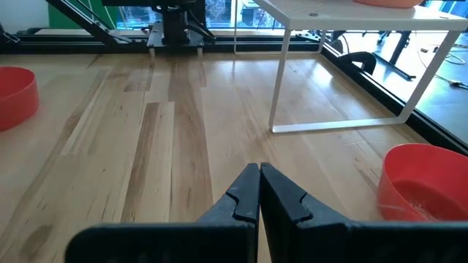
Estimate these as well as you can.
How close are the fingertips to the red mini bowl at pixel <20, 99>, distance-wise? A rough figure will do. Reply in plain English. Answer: The straight-line distance between the gripper tips and the red mini bowl at pixel <20, 99> is 37 cm.
